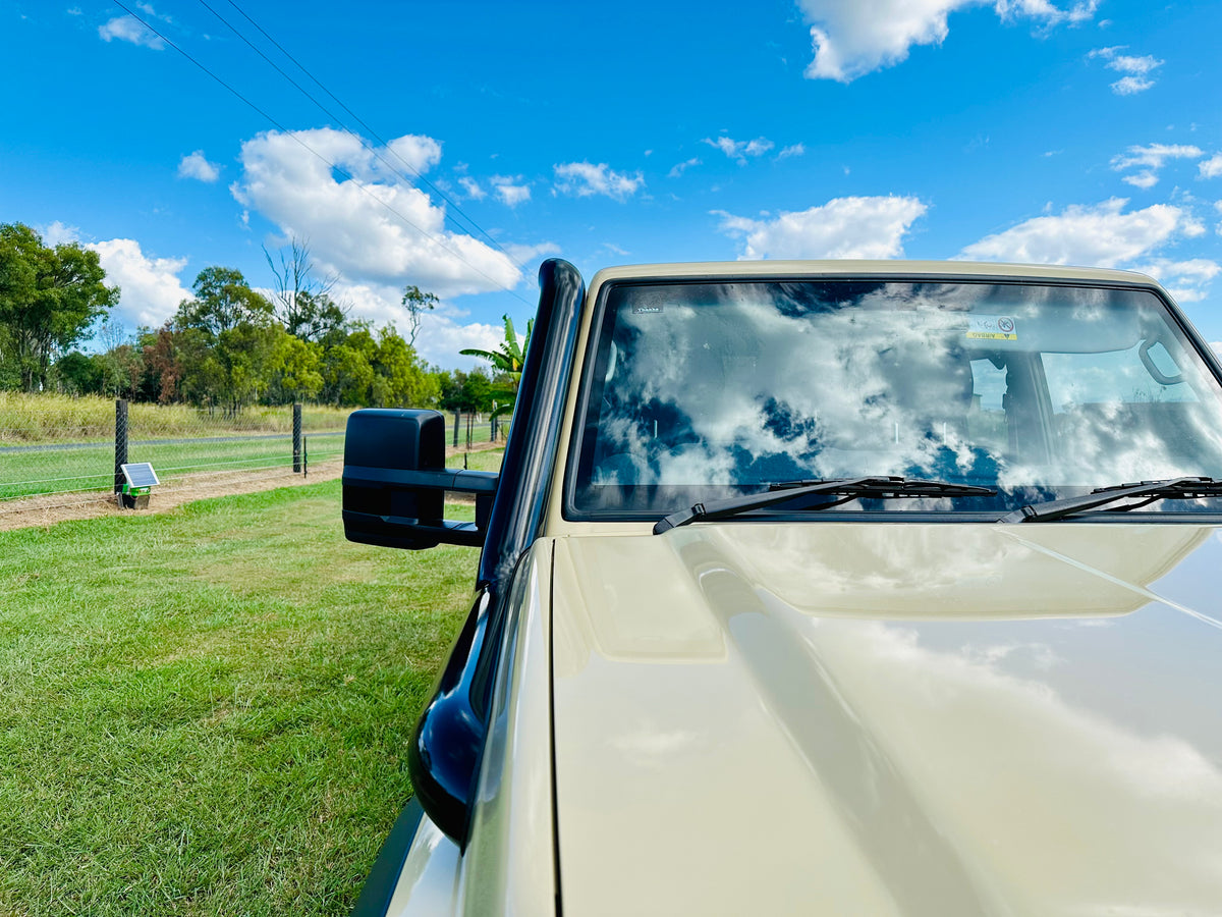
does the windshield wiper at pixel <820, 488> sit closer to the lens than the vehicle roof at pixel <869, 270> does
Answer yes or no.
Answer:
yes
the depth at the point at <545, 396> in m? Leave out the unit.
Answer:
1.68
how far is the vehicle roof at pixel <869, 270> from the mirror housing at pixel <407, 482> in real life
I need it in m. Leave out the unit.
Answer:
1.17
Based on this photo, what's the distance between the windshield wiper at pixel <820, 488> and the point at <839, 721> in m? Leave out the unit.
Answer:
0.74
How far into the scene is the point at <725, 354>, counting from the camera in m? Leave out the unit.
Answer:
1.92
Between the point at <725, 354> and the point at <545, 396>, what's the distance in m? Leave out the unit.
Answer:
0.46
